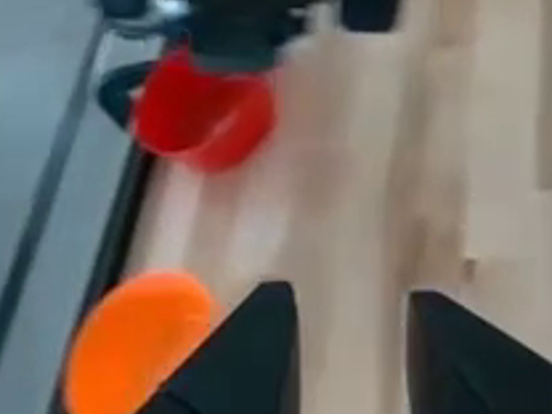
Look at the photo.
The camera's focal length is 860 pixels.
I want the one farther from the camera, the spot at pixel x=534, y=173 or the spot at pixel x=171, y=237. spot at pixel x=171, y=237
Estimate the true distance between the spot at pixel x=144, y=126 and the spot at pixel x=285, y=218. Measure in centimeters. 15.0
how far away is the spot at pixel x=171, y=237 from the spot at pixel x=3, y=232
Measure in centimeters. 171.1
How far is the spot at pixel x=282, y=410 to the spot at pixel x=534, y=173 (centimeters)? 49.2
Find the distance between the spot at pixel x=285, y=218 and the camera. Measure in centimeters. 62.3
